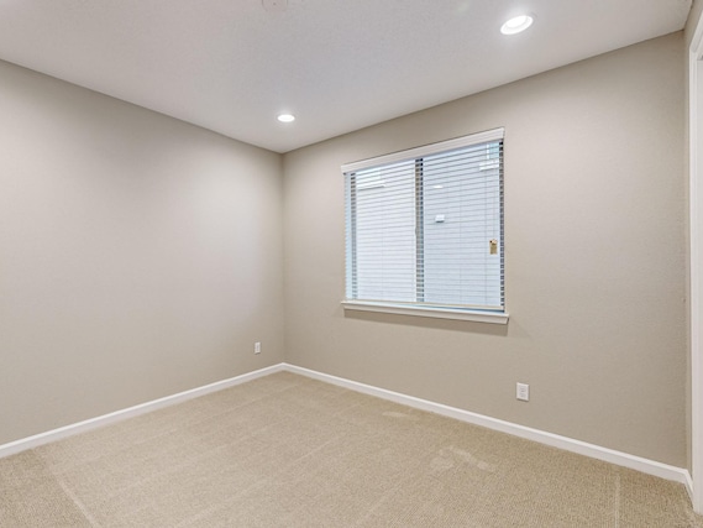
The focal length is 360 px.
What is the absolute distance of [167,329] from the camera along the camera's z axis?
127 inches

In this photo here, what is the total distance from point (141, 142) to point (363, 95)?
1925mm

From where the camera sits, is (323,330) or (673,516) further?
(323,330)

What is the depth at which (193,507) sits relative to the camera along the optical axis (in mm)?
1872

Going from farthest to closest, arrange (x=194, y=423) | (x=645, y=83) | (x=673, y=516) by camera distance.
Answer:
(x=194, y=423) > (x=645, y=83) > (x=673, y=516)

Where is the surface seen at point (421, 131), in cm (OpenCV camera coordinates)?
(62, -116, 313)

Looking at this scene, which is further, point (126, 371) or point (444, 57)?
point (126, 371)

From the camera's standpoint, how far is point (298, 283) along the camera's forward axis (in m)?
4.15

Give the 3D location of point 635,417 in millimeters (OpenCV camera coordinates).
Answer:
(1735, 936, 2185)

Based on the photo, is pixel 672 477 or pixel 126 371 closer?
pixel 672 477

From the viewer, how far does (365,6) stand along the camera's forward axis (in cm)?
185

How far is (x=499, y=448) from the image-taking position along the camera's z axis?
2.44 m

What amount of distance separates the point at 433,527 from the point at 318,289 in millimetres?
2561

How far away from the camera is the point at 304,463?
90.0 inches

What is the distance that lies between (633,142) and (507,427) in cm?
209

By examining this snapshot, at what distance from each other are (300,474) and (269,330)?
7.05 feet

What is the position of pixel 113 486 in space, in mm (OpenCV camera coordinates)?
(-1363, 1271, 2038)

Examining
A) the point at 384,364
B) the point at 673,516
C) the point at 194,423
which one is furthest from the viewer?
the point at 384,364

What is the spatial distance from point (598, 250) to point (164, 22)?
292 centimetres

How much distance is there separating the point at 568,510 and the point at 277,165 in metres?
3.96

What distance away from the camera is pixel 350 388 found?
11.9 ft

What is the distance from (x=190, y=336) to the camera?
3.41 m

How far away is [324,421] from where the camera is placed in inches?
114
